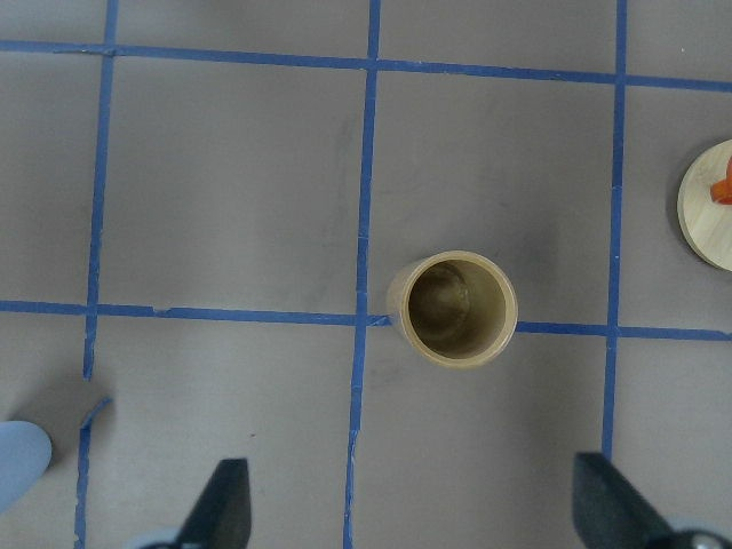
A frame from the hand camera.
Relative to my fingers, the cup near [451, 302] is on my right.
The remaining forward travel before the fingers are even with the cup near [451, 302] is 32.6cm.
